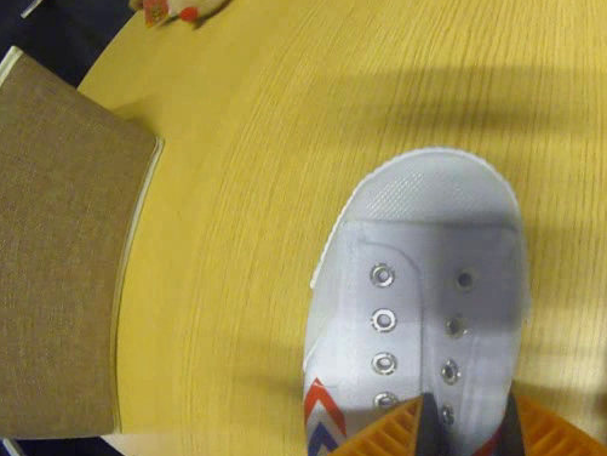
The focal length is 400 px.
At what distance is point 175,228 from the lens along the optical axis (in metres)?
0.286

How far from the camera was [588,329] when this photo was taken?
0.132m

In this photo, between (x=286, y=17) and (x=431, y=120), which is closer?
(x=431, y=120)

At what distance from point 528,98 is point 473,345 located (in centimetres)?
15.5

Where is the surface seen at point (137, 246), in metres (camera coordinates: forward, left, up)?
(0.307, 0.140, -0.015)

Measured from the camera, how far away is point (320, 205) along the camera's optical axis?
225 mm

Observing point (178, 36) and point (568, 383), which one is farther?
point (178, 36)

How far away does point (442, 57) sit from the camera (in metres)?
0.216

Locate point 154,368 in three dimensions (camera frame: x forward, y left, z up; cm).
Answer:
(26.6, 12.1, -10.9)

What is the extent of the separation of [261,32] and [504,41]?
22.0 centimetres

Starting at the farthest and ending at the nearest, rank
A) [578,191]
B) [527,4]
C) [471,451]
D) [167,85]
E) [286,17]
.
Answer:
[167,85] > [286,17] > [527,4] > [578,191] > [471,451]

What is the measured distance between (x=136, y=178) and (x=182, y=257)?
9.1 cm

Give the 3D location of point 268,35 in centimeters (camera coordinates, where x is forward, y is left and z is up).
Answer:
(31.8, 4.9, 18.9)

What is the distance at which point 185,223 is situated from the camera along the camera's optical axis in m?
0.281

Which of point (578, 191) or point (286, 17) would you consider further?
point (286, 17)

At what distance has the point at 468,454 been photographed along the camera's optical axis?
10.2 cm

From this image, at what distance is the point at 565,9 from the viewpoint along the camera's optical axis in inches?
7.27

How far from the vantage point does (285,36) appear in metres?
0.304

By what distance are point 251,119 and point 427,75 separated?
0.128m

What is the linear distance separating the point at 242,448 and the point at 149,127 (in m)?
0.312

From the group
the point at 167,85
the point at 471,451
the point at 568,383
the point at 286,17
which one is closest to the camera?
the point at 471,451

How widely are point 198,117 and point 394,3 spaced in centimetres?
18.4

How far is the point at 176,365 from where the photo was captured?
0.254 meters
